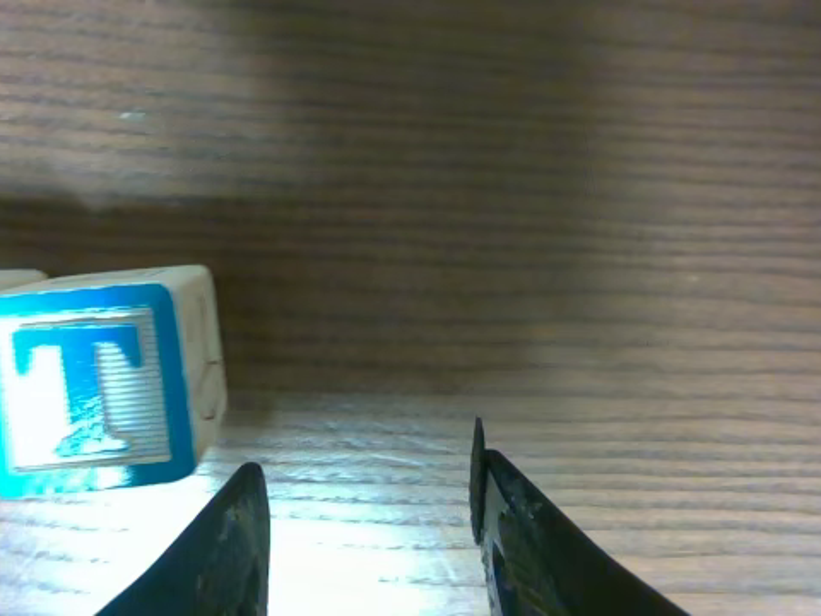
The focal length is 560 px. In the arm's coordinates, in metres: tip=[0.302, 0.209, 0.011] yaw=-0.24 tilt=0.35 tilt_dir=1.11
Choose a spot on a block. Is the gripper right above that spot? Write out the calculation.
Block: pixel (93, 344)
Where the gripper would land: (350, 464)
Offset right in the picture ~ -0.038 m
Offset up in the picture ~ 0.030 m
Picture right, in the arm's axes = (cos(yaw), sin(yaw)) = (cos(-0.24), sin(-0.24)) = (0.971, -0.238)
Picture up, in the arm's axes = (-sin(yaw), cos(yaw)) = (0.238, 0.971)
Move = offset right * picture right + offset up * picture up = -0.038 * (0.971, -0.238) + 0.030 * (0.238, 0.971) = (-0.030, 0.038) m
Target = tip + move = (0.302, 0.209) + (-0.030, 0.038) = (0.272, 0.247) m
Length of the move = sqrt((-0.030)**2 + 0.038**2) = 0.048 m
Lined up (within 0.02 m)? 0.048 >= 0.02, so no
